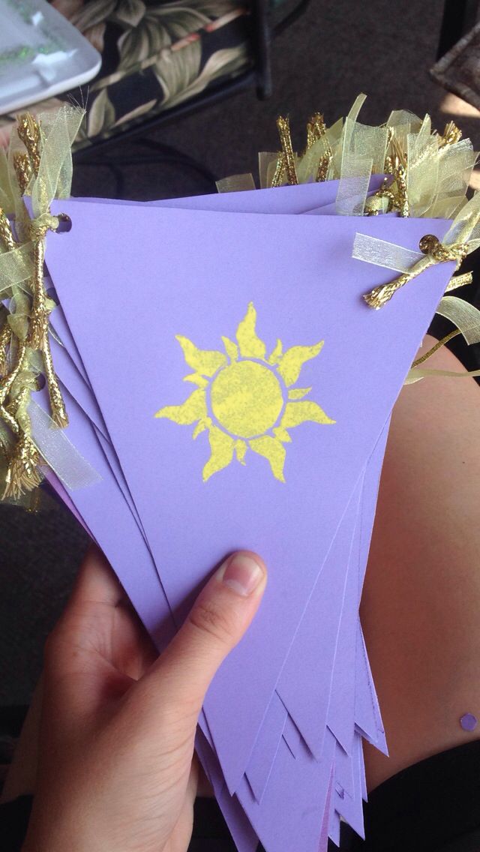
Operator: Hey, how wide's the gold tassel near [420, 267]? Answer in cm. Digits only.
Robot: 1.0
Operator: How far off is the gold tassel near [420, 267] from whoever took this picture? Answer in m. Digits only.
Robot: 0.321
